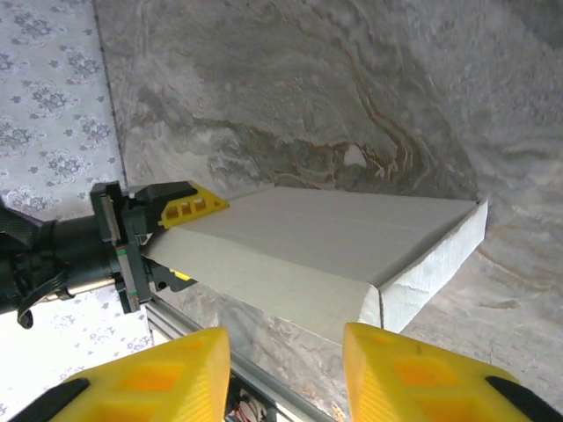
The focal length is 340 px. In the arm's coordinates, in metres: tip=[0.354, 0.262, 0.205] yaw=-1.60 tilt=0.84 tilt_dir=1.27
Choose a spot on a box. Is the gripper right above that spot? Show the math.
Box: at (325, 242)
Where the gripper would land: (460, 238)
Gap right in the image ≈ -0.052 m
Gap up in the image ≈ -0.004 m
Image right, in the arm's axes = (cos(yaw), sin(yaw)) = (cos(-1.60), sin(-1.60)) = (-0.029, -1.000)
Image up, in the arm's axes = (-sin(yaw), cos(yaw)) = (1.000, -0.029)
Move = gap right · image right + gap up · image up = -0.052 · (-0.029, -1.000) + (-0.004) · (1.000, -0.029) = (-0.002, 0.052) m
Target = tip + move = (0.354, 0.262) + (-0.002, 0.052) = (0.352, 0.314) m
Length of the move = √((-0.002)² + 0.052²) = 0.052 m
Lined up (within 0.02 m)? 0.052 ≥ 0.02, so no
